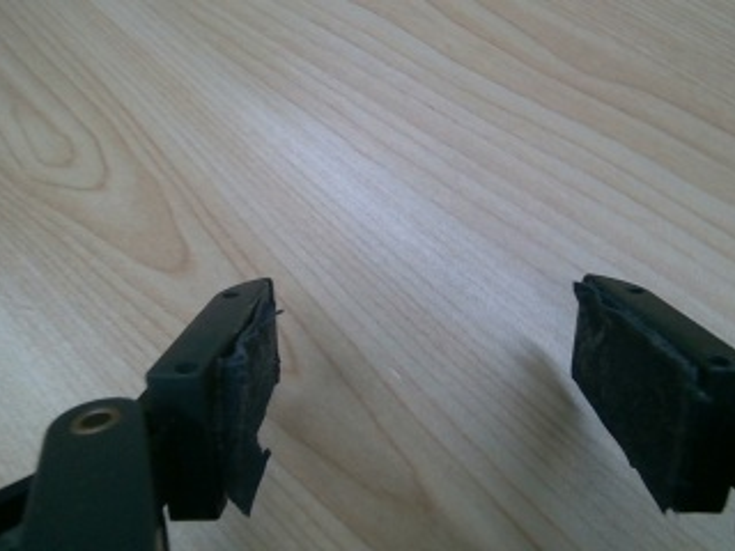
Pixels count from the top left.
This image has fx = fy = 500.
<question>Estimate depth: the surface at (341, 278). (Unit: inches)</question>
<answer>Approx. 5.1 in</answer>
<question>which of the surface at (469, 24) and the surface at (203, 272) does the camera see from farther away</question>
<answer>The surface at (469, 24)</answer>
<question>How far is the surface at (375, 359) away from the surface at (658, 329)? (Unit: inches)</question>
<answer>Approx. 2.6 in</answer>
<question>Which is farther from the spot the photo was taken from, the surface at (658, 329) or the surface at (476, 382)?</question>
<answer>The surface at (476, 382)</answer>
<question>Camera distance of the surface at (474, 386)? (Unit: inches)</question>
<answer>Approx. 4.6 in</answer>
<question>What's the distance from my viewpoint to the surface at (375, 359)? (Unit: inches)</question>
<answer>Approx. 4.8 in</answer>
